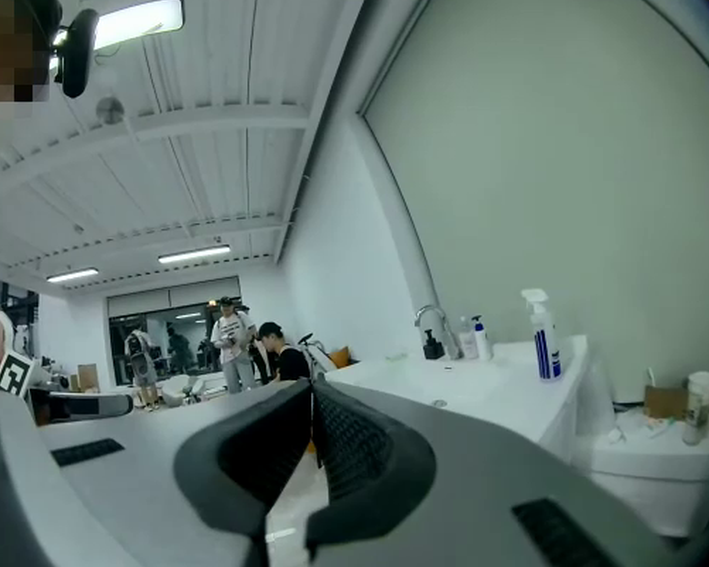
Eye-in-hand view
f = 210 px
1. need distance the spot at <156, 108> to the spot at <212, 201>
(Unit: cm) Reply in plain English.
A straight line from the spot at <156, 108> to the spot at <212, 201> would be 147 centimeters long.
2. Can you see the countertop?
yes
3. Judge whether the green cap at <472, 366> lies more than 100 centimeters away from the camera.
I can't spot any green cap.
